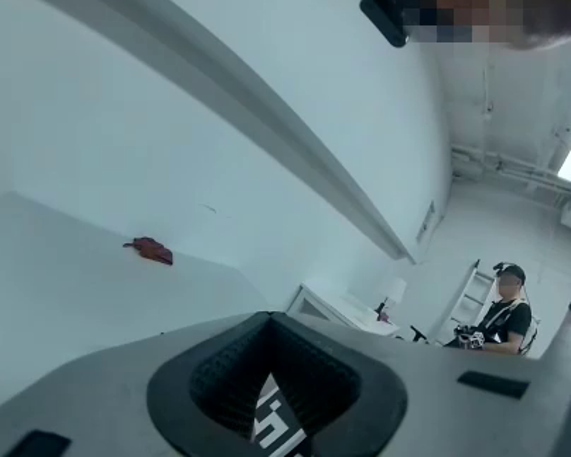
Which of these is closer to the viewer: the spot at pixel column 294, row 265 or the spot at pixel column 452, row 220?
the spot at pixel column 294, row 265
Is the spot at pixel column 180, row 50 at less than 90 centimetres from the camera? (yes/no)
yes
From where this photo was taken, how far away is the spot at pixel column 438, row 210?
272 centimetres
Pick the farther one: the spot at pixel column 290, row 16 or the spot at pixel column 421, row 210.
the spot at pixel column 421, row 210
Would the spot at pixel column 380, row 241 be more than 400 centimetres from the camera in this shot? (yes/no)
no
